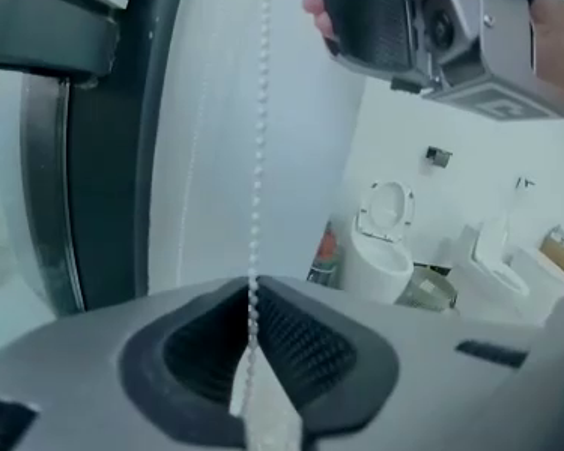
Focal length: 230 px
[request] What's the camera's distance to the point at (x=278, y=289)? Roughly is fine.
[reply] Approx. 0.10 m.
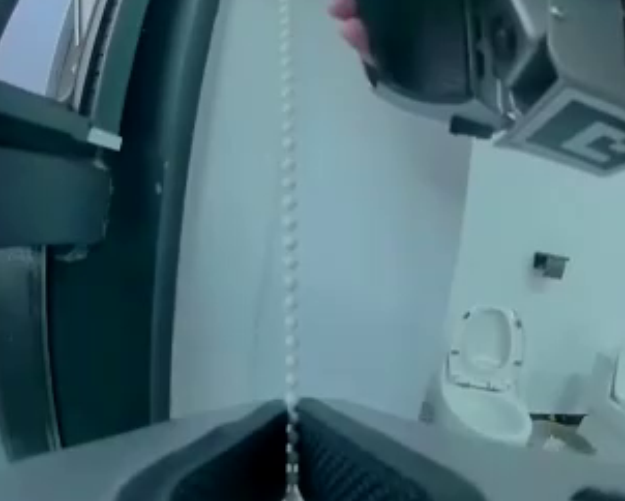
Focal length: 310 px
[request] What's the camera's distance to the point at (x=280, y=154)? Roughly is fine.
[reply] Approx. 0.24 m.
